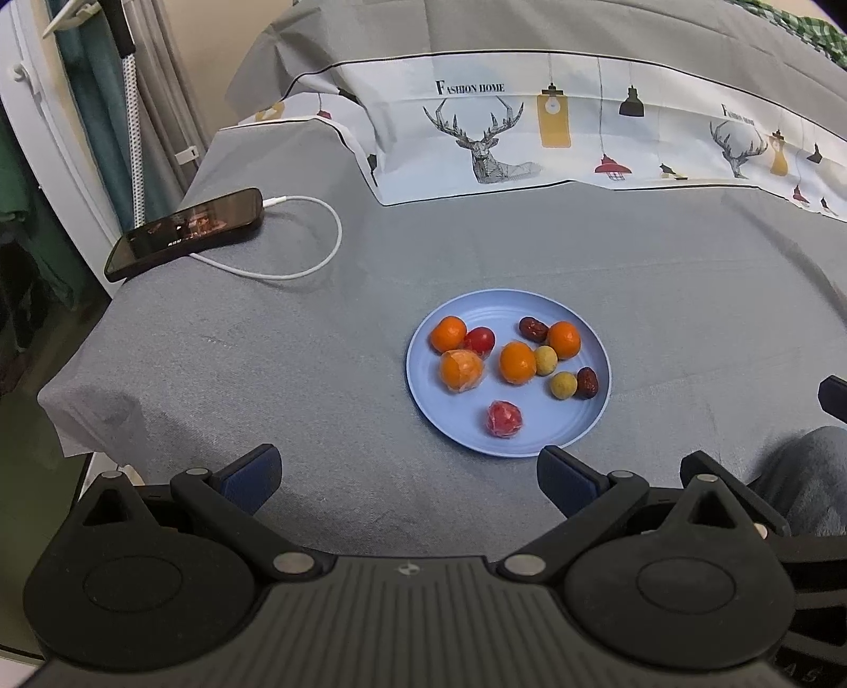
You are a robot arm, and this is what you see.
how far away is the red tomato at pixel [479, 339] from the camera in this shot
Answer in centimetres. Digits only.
37.7
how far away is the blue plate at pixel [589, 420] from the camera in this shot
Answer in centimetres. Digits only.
32.3
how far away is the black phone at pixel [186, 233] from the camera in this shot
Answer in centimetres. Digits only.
29.6
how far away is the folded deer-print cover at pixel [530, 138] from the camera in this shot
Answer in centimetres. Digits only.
63.8
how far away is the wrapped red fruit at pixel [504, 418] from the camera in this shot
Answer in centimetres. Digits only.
32.0
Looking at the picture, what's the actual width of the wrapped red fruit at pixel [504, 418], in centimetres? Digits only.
3.2
